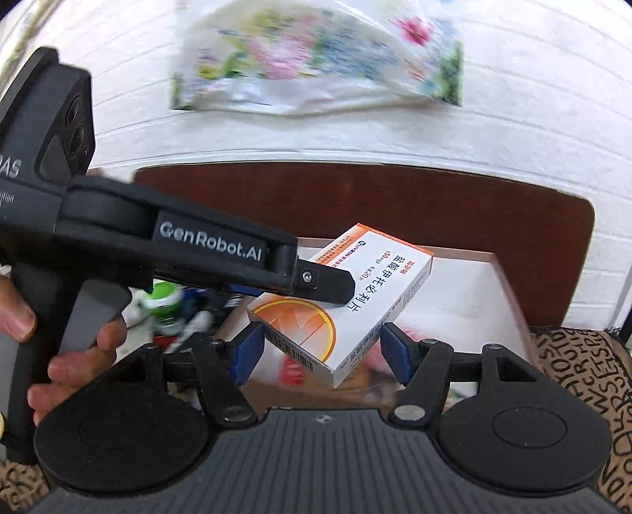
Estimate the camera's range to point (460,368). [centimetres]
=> About 8.1 cm.
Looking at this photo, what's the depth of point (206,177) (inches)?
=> About 18.4 in.
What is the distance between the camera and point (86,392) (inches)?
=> About 2.0 in.
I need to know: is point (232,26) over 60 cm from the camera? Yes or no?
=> No.
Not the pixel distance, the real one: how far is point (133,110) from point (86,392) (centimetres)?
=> About 62.4 cm.
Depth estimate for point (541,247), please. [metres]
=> About 0.363 m.
